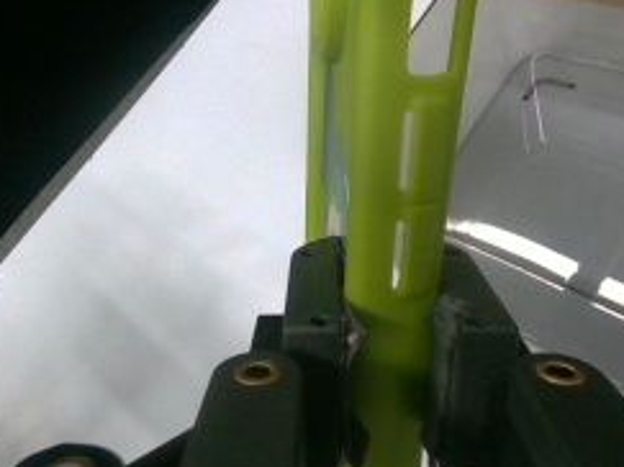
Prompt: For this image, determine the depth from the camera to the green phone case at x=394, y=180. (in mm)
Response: 78 mm.

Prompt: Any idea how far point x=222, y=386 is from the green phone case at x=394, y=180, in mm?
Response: 36 mm.

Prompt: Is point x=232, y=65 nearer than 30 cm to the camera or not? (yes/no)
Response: No.

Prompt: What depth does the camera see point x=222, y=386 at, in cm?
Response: 6.8 cm.

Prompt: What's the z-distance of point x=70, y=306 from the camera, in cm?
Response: 40.1 cm.

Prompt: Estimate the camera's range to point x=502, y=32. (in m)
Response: 0.360 m.

